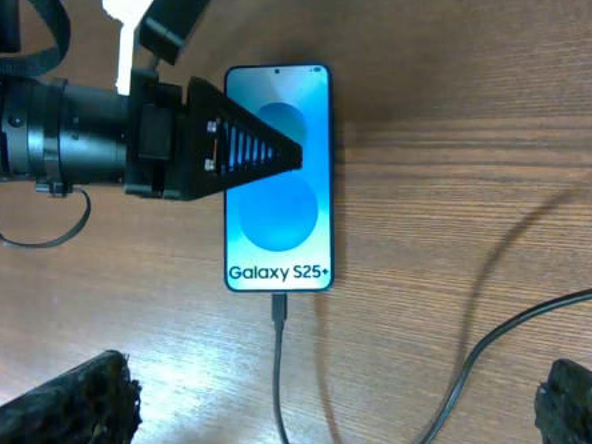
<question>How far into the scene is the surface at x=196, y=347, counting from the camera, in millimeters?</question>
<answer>374 mm</answer>
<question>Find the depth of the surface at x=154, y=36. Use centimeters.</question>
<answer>24.9 cm</answer>
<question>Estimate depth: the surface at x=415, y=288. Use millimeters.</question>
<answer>267 mm</answer>
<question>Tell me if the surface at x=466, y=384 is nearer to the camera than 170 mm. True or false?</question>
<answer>false</answer>
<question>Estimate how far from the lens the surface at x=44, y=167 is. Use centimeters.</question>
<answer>22.6 cm</answer>
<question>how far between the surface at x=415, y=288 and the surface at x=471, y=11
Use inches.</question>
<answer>6.9 in</answer>
